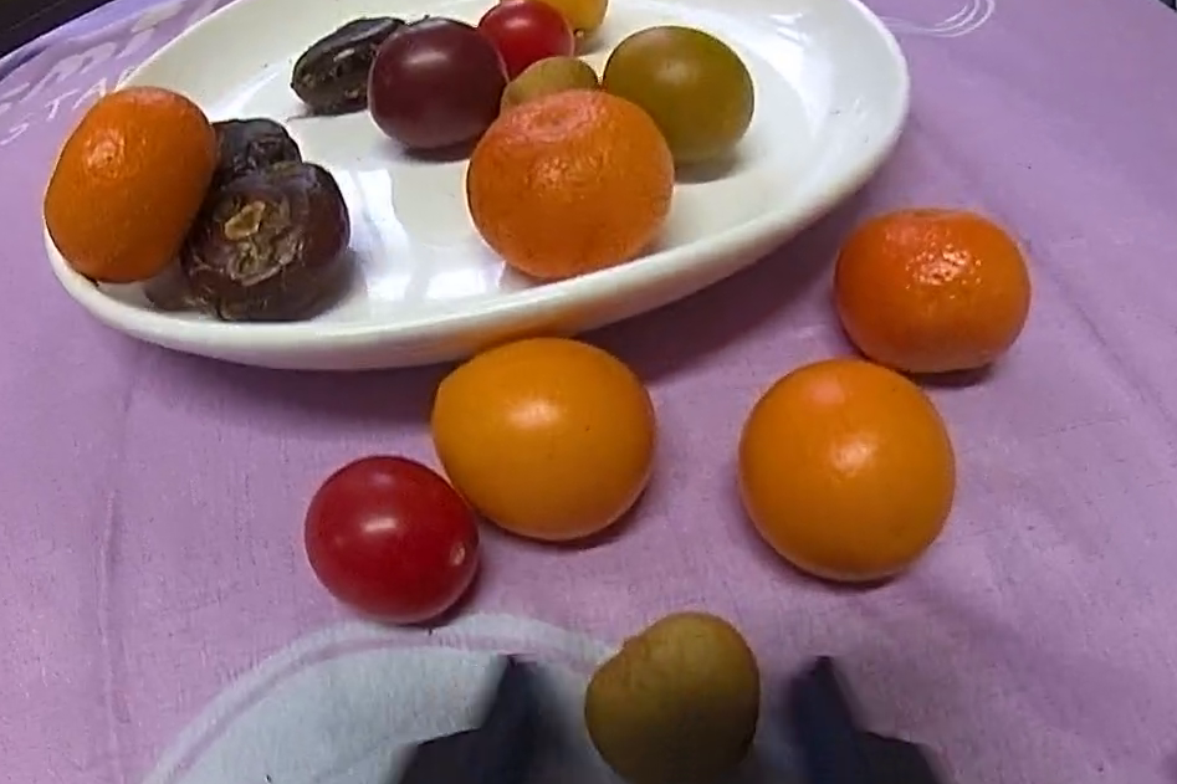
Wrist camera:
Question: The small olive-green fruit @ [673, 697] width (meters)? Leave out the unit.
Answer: 0.027

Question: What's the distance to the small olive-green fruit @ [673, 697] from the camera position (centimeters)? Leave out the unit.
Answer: 10.5

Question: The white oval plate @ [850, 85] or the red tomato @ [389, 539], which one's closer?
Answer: red tomato

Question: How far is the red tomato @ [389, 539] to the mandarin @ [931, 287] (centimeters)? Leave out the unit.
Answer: 11.1

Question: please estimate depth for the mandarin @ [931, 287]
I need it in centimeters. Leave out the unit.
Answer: 14.2

